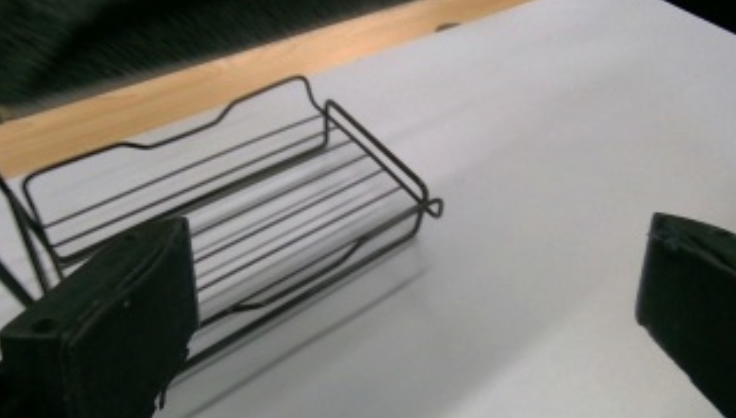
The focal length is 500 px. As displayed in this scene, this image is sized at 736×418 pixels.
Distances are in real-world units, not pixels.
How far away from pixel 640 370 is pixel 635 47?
0.390 metres

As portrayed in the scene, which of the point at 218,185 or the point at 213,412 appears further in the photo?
the point at 218,185

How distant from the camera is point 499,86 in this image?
46.3 cm

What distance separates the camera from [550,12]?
0.575 m

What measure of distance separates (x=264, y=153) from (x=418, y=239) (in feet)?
0.446

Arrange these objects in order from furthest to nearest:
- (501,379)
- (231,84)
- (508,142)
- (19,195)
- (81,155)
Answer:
(231,84) > (508,142) > (81,155) > (19,195) > (501,379)

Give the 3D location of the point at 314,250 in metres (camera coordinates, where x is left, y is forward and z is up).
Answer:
(0.034, 0.320, -0.026)

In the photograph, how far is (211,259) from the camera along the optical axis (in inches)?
12.15

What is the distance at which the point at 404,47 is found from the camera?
49.9cm

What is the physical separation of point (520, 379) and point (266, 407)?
0.135 metres

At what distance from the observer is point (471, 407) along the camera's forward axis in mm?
259

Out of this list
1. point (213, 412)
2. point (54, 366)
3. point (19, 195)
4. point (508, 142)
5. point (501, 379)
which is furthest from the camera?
point (508, 142)

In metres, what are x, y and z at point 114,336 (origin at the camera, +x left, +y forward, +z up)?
(0.034, 0.065, -0.017)

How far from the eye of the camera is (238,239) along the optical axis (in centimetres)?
32.1

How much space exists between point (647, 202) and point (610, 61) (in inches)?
8.06

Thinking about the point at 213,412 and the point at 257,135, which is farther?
the point at 257,135

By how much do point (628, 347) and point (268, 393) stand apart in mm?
205

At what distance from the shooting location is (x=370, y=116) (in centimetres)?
41.8

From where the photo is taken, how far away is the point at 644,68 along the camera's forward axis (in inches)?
19.88

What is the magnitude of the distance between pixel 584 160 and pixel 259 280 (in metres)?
0.271

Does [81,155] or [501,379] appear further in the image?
[81,155]

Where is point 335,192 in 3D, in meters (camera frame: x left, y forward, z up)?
(0.023, 0.355, 0.012)

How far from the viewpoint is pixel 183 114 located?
0.423 metres
